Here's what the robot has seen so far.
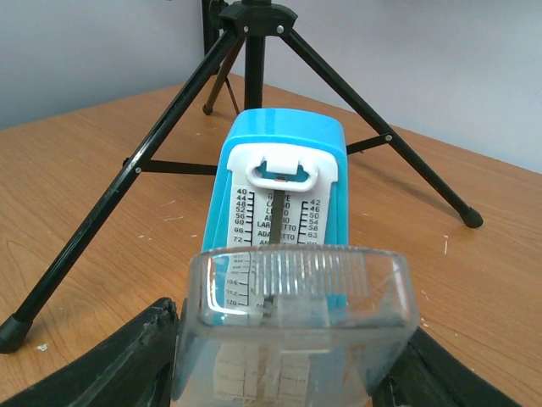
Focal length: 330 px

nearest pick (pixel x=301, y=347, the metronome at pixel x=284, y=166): pixel x=301, y=347
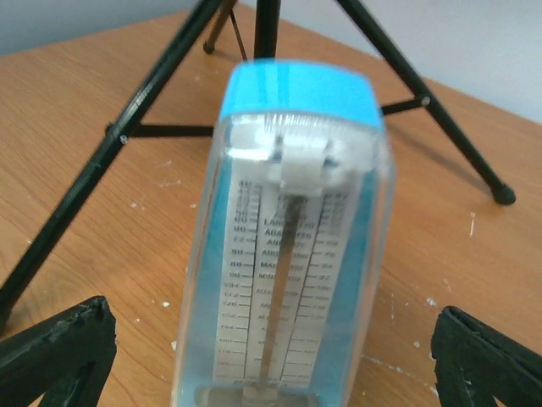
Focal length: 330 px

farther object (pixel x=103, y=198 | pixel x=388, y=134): pixel x=388, y=134
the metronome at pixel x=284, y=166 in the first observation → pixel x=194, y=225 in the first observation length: 28.4 cm
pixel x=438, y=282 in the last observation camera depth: 27.8 cm
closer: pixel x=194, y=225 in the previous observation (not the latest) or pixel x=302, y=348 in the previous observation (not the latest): pixel x=302, y=348 in the previous observation (not the latest)
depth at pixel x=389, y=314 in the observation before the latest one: 6.6 cm
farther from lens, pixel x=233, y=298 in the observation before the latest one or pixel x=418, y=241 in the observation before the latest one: pixel x=418, y=241 in the observation before the latest one
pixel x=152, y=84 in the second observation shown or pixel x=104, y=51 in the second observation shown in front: pixel x=152, y=84 in the second observation shown
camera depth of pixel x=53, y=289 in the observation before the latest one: 24.5 cm
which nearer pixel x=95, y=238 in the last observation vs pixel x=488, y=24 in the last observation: pixel x=95, y=238 in the last observation
